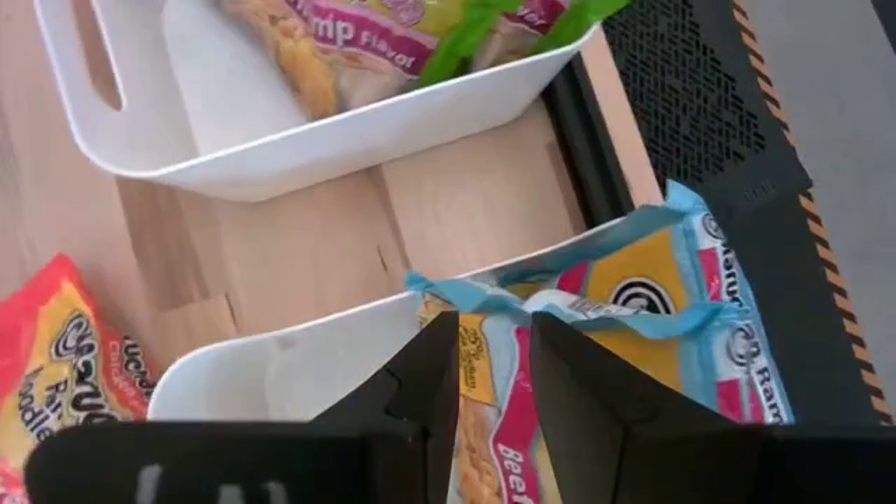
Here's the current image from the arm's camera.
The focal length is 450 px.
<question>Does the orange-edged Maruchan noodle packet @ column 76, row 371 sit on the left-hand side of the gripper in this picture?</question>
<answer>Yes</answer>
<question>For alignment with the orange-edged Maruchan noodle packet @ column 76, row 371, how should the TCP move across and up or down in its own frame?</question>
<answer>16.8 centimetres to the left / 5.4 centimetres down</answer>
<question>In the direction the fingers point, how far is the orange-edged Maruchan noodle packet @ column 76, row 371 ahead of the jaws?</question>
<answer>6.0 centimetres</answer>
